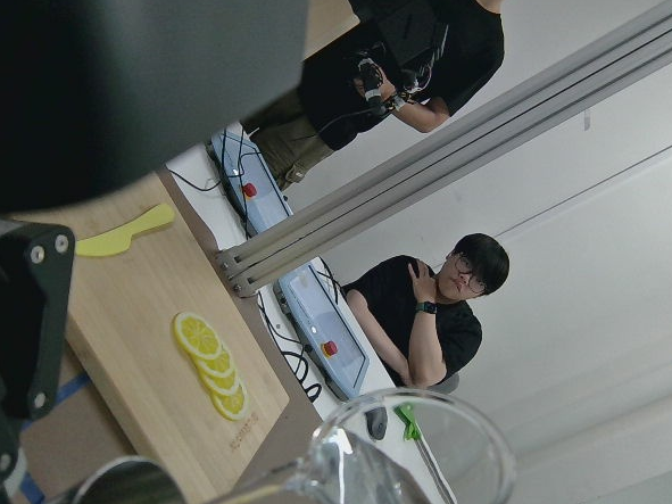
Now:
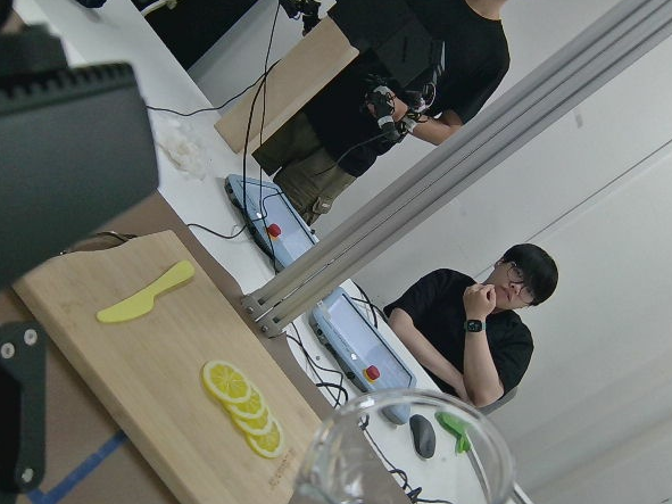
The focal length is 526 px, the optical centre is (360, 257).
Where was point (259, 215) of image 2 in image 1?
[236, 172]
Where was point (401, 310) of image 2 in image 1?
[358, 291]
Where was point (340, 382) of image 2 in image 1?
[301, 353]
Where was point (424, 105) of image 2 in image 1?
[417, 87]
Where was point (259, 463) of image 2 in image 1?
[222, 424]
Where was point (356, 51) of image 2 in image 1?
[357, 20]
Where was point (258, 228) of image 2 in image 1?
[234, 185]
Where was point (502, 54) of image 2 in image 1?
[497, 48]
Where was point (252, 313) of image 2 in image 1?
[227, 270]
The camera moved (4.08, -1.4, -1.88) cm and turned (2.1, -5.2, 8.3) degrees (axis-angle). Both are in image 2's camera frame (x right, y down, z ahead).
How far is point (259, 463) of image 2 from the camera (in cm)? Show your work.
Same point in image 1: (222, 424)
Lens distortion: small
Without the rotation = (222, 424) rotated by (-2.1, 5.2, -8.3) degrees = (297, 457)
Shift in x = 297 − 259 = 38 px
Pixels from centre = 297 − 360 = -63 px
Depth = (focal length × move right − pixels from centre × move ahead) / shift = (526 × 4.08 − (-63) × (-1.88)) / 38 = (2146.08 − 118.44) / 38 = 2027.64 / 38 = 53.4 cm
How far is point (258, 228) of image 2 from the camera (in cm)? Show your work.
Same point in image 1: (234, 185)
Lens distortion: small
Without the rotation = (234, 185) rotated by (-2.1, 5.2, -8.3) degrees = (276, 221)
Shift in x = 276 − 258 = 18 px
Pixels from centre = 276 − 360 = -84 px
Depth = (focal length × move right − pixels from centre × move ahead) / shift = (526 × 4.08 − (-84) × (-1.88)) / 18 = (2146.08 − 157.92) / 18 = 1988.16 / 18 = 110.5 cm
